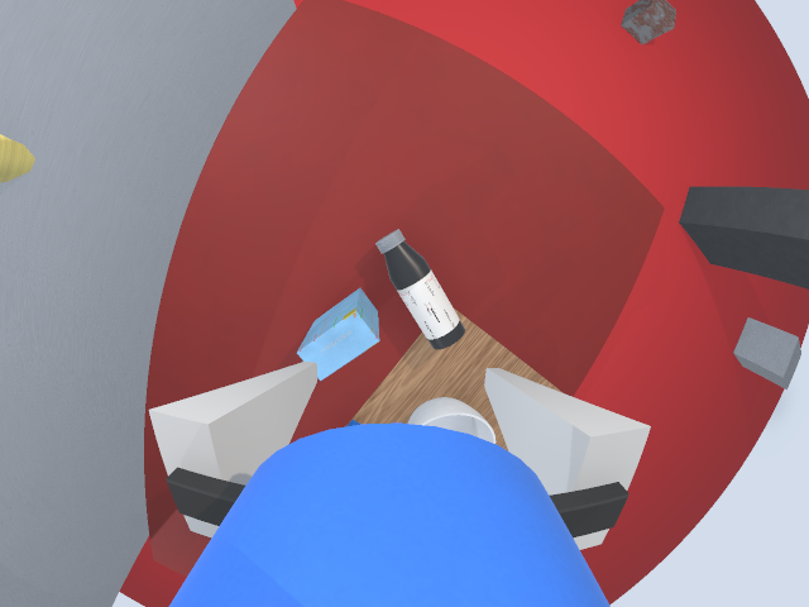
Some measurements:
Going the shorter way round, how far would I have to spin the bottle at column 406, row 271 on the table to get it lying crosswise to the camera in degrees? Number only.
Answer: 59
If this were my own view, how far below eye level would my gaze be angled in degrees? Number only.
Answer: 75
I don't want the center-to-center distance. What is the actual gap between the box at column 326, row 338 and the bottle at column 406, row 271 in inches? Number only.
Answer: 1.3
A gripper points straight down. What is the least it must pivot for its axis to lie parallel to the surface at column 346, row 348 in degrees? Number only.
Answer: 90
